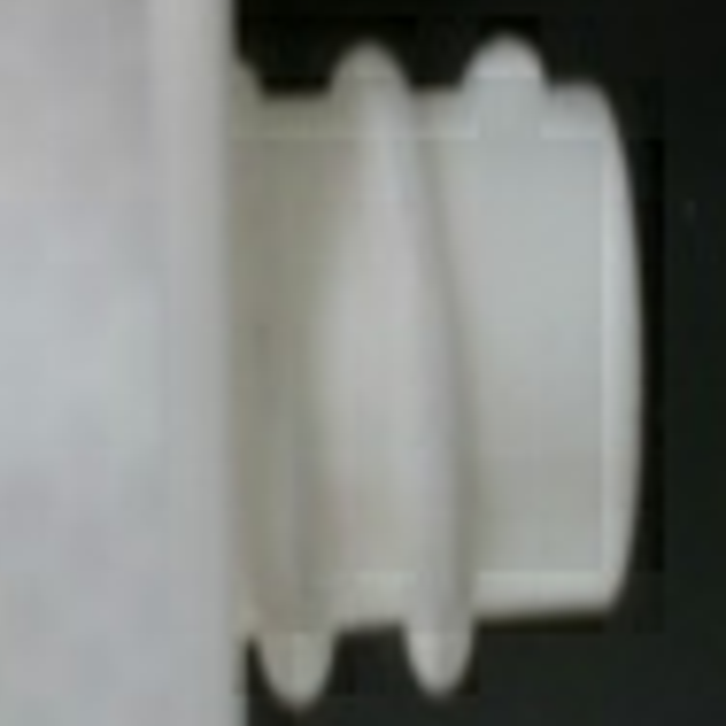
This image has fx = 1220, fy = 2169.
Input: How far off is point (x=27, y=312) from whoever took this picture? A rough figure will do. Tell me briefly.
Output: The depth is 11 cm.
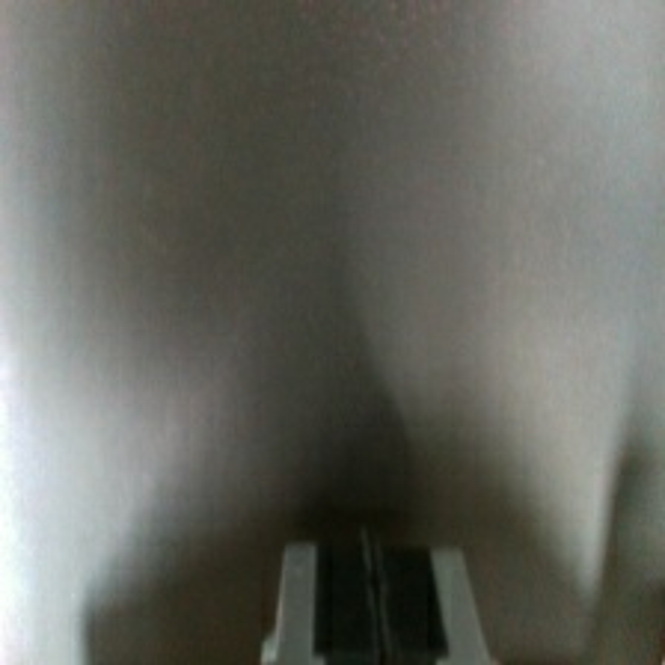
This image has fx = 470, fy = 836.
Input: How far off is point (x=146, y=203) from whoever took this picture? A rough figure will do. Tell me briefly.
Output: The depth is 7 cm.
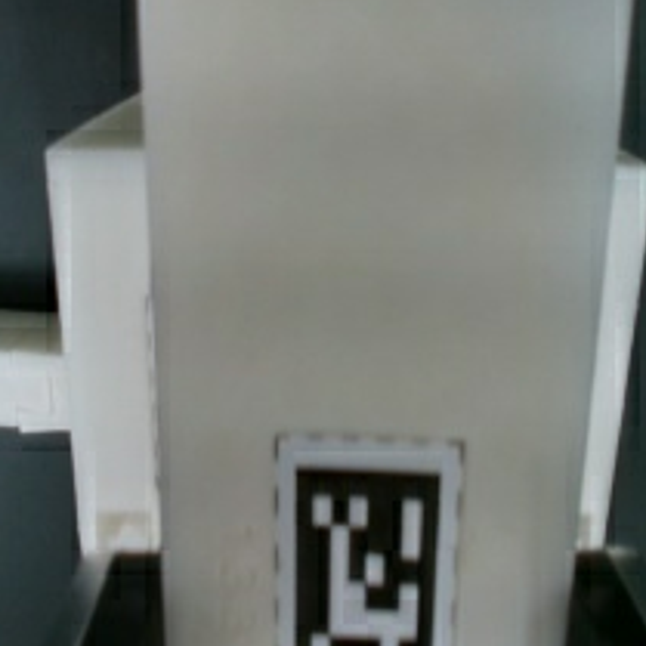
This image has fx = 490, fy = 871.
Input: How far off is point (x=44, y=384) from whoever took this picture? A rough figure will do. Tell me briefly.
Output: The depth is 21 cm.
